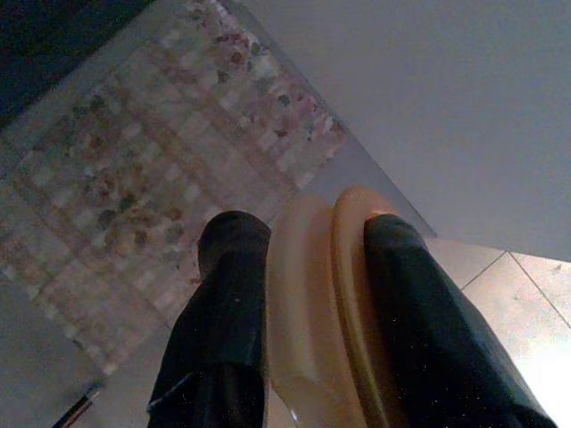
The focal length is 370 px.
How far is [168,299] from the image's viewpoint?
2.233 ft

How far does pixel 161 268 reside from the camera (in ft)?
2.225

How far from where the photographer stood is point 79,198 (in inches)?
26.38

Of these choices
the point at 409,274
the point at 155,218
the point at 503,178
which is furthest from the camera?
the point at 155,218

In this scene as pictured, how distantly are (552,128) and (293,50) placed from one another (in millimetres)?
470

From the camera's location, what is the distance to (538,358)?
717mm

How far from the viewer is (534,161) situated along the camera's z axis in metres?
0.294

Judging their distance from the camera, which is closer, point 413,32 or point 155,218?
point 413,32

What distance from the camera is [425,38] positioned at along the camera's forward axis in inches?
11.77

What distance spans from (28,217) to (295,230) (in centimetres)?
77.5

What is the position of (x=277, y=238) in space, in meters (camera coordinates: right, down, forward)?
(-0.003, 0.005, 0.072)

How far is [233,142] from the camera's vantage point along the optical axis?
68.1 cm

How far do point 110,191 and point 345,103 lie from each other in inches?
18.05

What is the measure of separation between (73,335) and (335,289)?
0.776m

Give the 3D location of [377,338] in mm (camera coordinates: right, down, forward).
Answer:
(15, 22, 62)

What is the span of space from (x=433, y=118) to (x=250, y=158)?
0.379 m

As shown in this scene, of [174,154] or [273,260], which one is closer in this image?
[273,260]

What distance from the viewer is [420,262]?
65 millimetres

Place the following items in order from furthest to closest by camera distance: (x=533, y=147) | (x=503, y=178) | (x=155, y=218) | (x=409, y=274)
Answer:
(x=155, y=218)
(x=503, y=178)
(x=533, y=147)
(x=409, y=274)

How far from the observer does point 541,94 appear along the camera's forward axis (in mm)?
240

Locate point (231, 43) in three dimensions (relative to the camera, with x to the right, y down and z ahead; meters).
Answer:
(-0.112, -0.318, 0.677)

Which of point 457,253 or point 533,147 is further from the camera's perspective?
point 457,253
